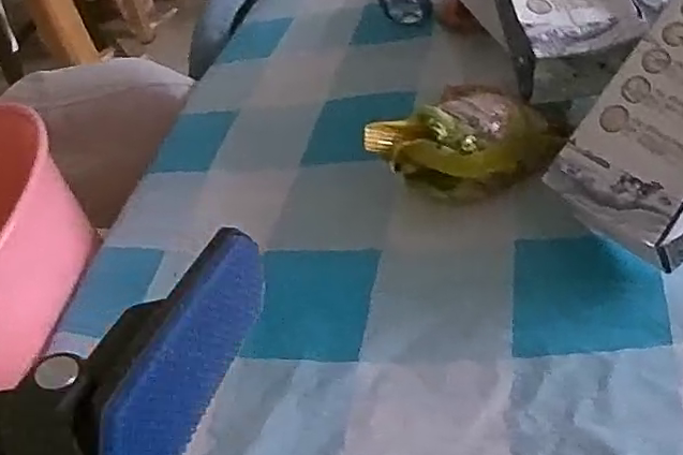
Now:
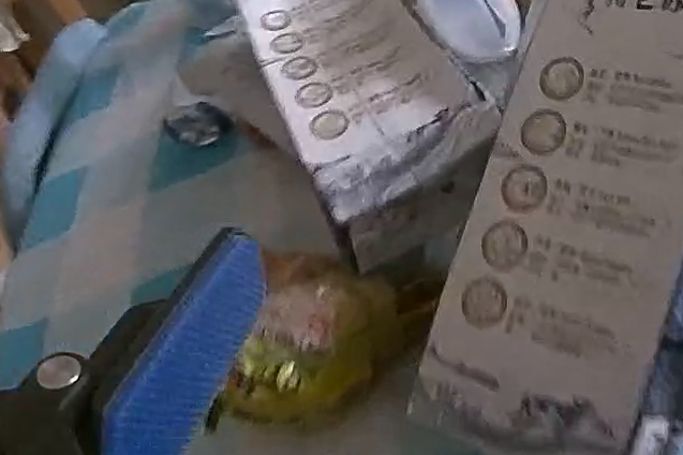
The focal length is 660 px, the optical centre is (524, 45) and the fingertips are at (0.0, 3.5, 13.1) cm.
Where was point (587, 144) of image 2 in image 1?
out of view
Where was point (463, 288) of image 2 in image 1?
[603, 109]
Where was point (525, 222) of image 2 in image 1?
[652, 79]
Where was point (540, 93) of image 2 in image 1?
[680, 13]
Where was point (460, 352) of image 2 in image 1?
[590, 145]
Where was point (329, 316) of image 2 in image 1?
[505, 119]
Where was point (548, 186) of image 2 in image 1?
[670, 63]
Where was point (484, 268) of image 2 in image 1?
[619, 100]
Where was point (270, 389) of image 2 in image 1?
[454, 148]
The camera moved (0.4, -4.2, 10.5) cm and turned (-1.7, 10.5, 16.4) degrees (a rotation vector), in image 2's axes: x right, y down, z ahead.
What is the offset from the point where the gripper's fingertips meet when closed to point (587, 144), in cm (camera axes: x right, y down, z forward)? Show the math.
In image 1: out of view, so can't triangulate
Depth by eye ~ 15.0 cm
Right of the camera = (x - centre x) * depth / focal length = (587 - 524) * 15.0 / 660 = 1.4 cm
Down from the camera = (y - centre y) * depth / focal length = (144 - 45) * 15.0 / 660 = 2.2 cm
From the fingertips = (right, down, depth) - fingertips = (1.4, 2.2, 15.0) - (0.0, 3.5, 13.1) = (1.4, -1.3, 1.9) cm
Would closing now pinch that exact spot? no
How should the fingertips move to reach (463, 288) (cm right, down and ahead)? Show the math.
In image 1: (603, 109)
Lens distortion: small
Without the rotation = (603, 109) rotated by (1.7, -10.5, -16.4) degrees = (495, 82)
Disparity in y = 82 - 288 = -206 px
Pixels from centre = 82 - 45 = 37 px
Depth = (focal length * move down - pixels from centre * move ahead) / disparity = (660 * (-4.2) - 37 * 10.5) / (-206) = (-2772 - 388.5) / (-206) = -3160.5 / (-206) = 15.3 cm
Right of the camera ~ -1.5 cm
Down from the camera ~ 5.9 cm
From the fingertips = (right, down, depth) - fingertips = (-1.5, 5.9, 15.3) - (0.0, 3.5, 13.1) = (-1.5, 2.4, 2.2) cm
Would closing now pinch that exact spot? no
